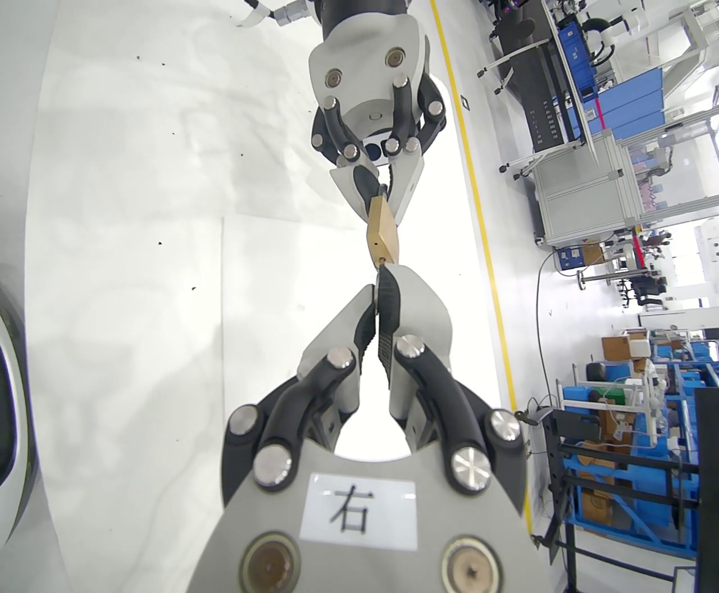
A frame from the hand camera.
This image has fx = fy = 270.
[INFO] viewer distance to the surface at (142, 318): 20.5 cm.
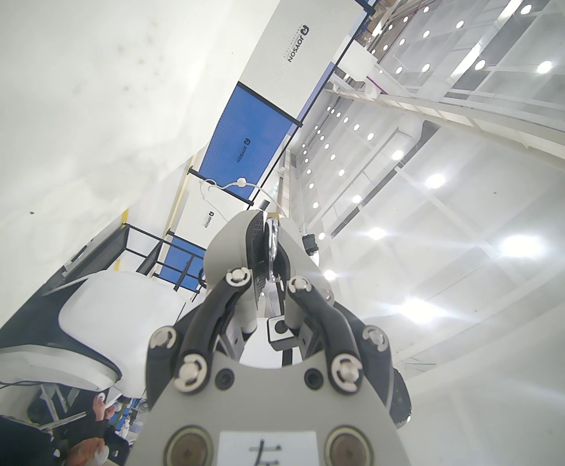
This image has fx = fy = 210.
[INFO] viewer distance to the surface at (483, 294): 511.5 cm.
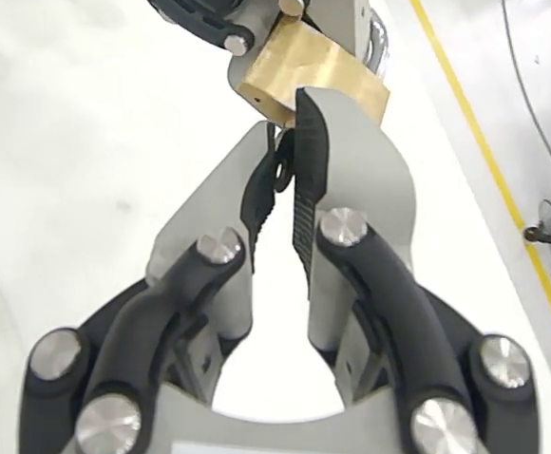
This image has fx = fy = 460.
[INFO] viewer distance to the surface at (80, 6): 27.2 cm.
